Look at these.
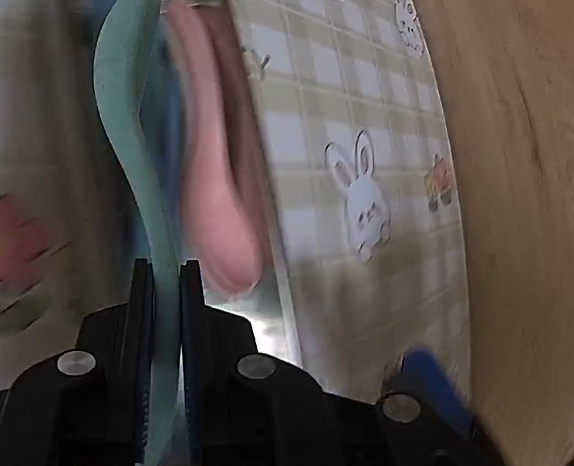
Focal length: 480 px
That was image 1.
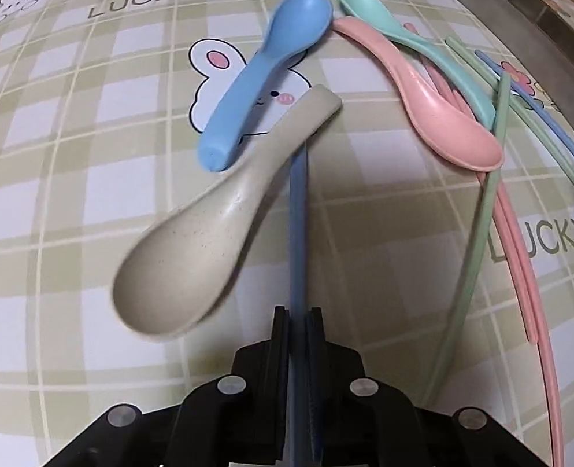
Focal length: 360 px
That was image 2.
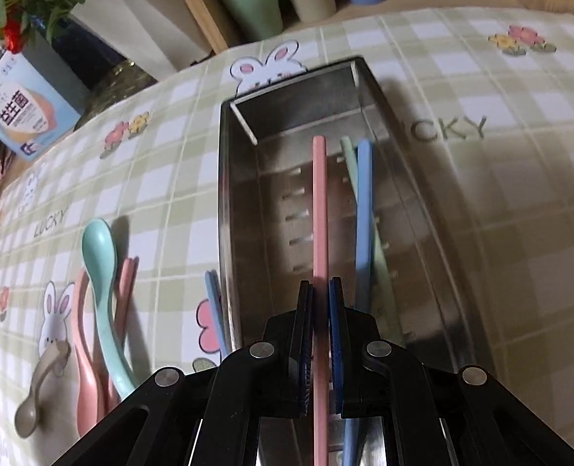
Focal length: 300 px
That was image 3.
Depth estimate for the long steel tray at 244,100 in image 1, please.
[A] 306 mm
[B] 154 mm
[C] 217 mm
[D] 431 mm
[C] 217 mm
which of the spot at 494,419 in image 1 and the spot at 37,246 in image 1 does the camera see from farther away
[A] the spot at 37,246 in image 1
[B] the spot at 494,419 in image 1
[B] the spot at 494,419 in image 1
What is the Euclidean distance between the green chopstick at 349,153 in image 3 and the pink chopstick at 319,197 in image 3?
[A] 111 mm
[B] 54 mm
[B] 54 mm
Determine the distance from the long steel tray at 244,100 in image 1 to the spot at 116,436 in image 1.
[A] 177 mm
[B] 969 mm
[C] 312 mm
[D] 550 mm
[A] 177 mm
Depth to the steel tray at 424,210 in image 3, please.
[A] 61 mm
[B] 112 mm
[B] 112 mm
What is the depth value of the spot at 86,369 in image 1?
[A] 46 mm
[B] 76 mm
[B] 76 mm
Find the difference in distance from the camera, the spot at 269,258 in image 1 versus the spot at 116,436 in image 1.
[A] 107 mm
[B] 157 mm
[B] 157 mm
